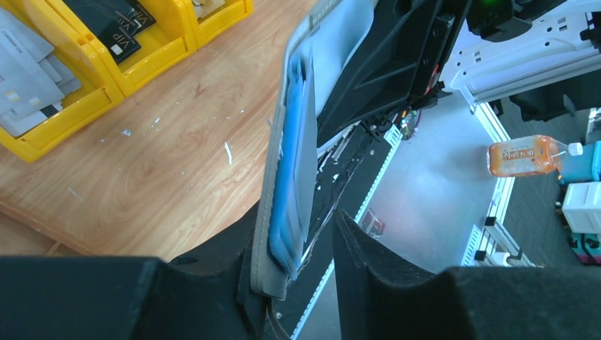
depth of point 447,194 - 30 in
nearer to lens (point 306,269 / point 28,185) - Point 28,185
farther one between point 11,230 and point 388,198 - Point 388,198
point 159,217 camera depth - 16 in
